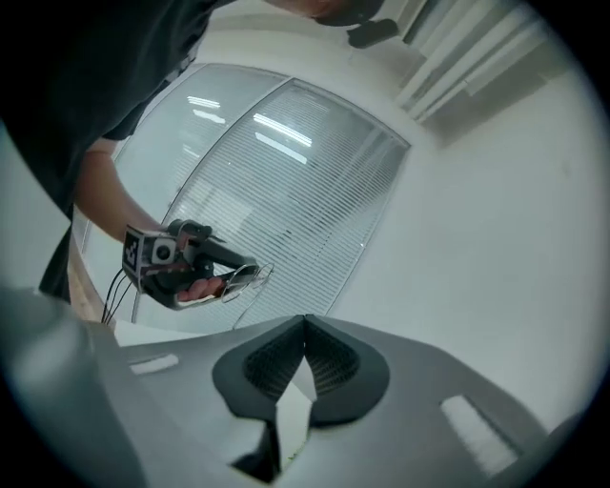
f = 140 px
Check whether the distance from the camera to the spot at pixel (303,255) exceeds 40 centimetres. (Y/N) Y
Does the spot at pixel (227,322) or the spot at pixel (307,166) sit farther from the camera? Farther: the spot at pixel (307,166)
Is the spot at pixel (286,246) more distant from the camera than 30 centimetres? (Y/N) Y
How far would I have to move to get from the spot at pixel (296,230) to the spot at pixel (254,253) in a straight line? About 24.7 centimetres apart.
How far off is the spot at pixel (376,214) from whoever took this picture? Estimated at 77.7 centimetres.
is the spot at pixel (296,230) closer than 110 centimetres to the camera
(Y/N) Y
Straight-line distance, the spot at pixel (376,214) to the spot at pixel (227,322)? It's about 101.1 centimetres.
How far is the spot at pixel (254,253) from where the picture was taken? 70.6 centimetres or so.
